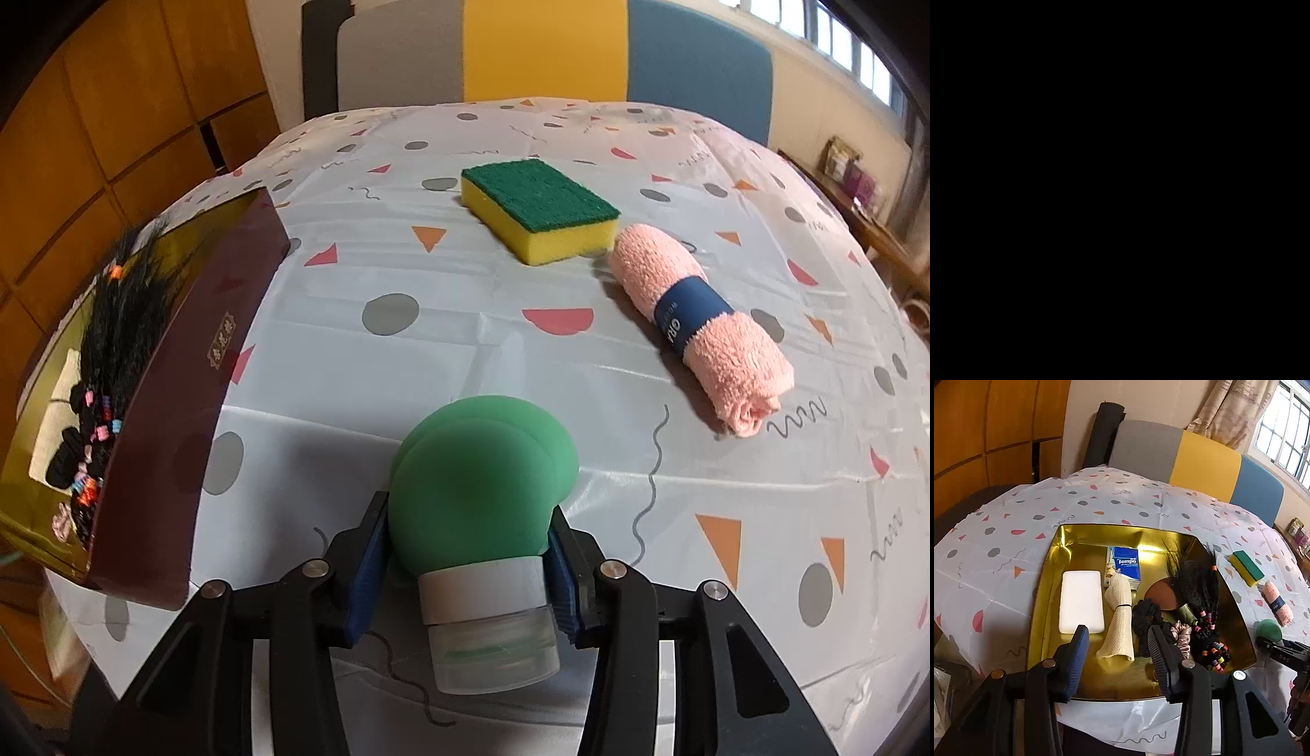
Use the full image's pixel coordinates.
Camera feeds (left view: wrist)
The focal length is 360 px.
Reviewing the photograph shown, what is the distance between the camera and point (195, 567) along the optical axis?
0.113 metres

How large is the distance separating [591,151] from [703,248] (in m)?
0.224

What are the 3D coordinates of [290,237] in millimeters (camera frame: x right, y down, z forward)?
(-141, -139, 247)

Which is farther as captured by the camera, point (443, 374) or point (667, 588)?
point (443, 374)

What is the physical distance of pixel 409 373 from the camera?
16.2 centimetres

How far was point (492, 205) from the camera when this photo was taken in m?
0.206

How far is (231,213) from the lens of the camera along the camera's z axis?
0.181m

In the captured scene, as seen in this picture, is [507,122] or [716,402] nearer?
[716,402]

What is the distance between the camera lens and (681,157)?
11.92 inches

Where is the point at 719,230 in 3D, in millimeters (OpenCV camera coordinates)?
(229, -157, 227)

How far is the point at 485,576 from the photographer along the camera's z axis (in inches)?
3.15

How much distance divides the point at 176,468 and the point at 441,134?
488mm

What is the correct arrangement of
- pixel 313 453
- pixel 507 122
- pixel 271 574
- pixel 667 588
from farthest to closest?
1. pixel 507 122
2. pixel 313 453
3. pixel 271 574
4. pixel 667 588

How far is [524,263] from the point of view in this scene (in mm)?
202

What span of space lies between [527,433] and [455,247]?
15.7 cm

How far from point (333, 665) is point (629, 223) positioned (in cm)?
31.9

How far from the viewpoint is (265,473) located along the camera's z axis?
0.450 ft

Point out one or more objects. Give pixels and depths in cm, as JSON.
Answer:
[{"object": "rolled pink towel", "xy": [703, 326], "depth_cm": 13.4}, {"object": "soft green squeeze bottle", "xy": [482, 488], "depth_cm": 9.2}, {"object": "yellow-green sponge", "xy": [537, 213], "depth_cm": 18.5}, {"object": "patterned tablecloth", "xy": [493, 326], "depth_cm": 17.5}]
